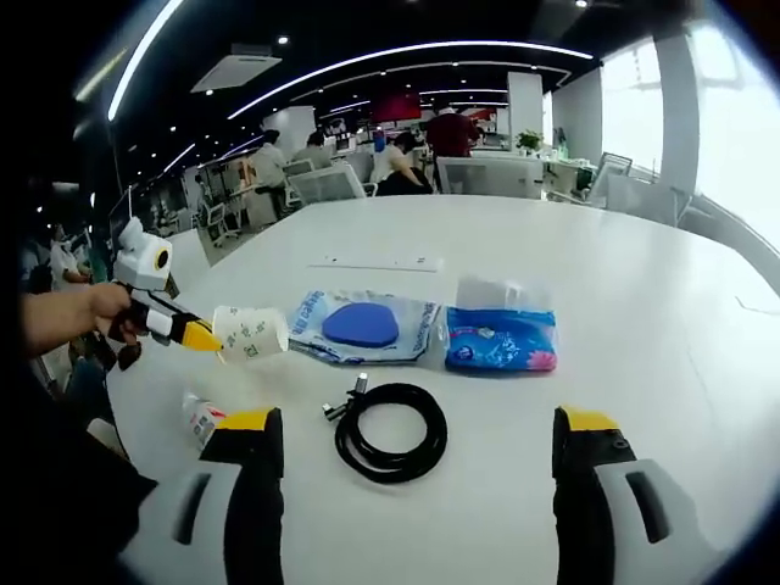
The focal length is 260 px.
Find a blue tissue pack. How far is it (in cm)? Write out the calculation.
Position in the image: (502, 335)
Edge pixels: (500, 308), (500, 372)
Span in the image = 372 - 308 = 64 px
Real span ≈ 7.5 cm
Depth = focal length × real span / span in the image = 260 × 7.5 / 64 = 30.5 cm
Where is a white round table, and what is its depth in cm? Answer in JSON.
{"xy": [634, 293], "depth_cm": 37.3}
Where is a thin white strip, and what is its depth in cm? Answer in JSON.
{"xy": [375, 262], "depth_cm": 54.8}
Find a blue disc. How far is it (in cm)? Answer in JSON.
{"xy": [358, 327], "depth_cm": 35.6}
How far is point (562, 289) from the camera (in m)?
0.41
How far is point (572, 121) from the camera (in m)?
3.29
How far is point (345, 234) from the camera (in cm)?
72.1
